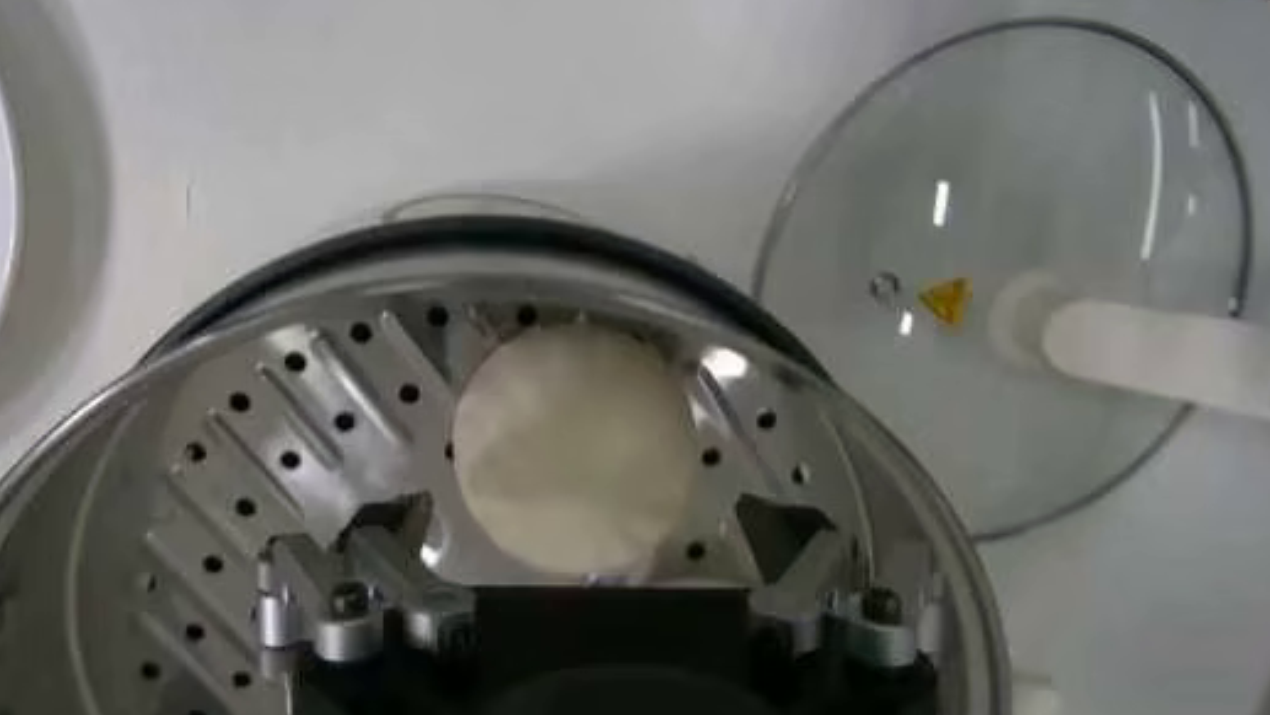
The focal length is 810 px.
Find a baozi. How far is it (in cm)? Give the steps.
Location: (578, 443)
Opposite edges: (453, 449), (698, 449)
Span in the image = 698 - 453 = 245 px
True span ≈ 7.3 cm
Distance = focal length × true span / span in the image = 810 × 7.3 / 245 = 24.1 cm
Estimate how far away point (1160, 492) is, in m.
0.49
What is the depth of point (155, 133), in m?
0.37
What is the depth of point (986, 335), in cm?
44.3
